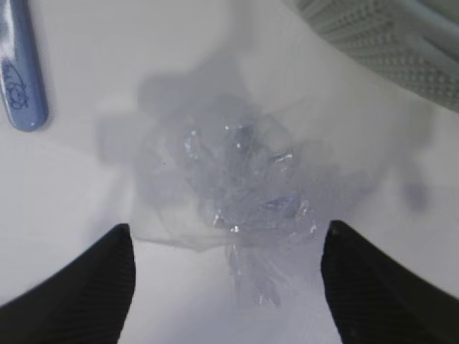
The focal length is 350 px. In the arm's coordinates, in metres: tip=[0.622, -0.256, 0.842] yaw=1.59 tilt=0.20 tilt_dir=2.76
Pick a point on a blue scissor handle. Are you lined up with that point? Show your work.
Blue scissor handle: pixel (18, 64)
Where the gripper would land: (217, 188)
Gap right in the image: about -0.083 m
Gap up in the image: about 0.056 m
Image right, in the arm's axes = (cos(yaw), sin(yaw)) = (cos(1.59), sin(1.59)) = (-0.019, 1.000)
Image up, in the arm's axes = (-sin(yaw), cos(yaw)) = (-1.000, -0.019)
Move = gap right * image right + gap up * image up = -0.083 * (-0.019, 1.000) + 0.056 * (-1.000, -0.019) = (-0.054, -0.084) m
New position = tip + move = (0.622, -0.256) + (-0.054, -0.084) = (0.568, -0.340) m
Distance to move = sqrt((-0.054)^2 + (-0.084)^2) = 0.100 m
Lined up (within 0.02 m)? 0.100 >= 0.02, so no
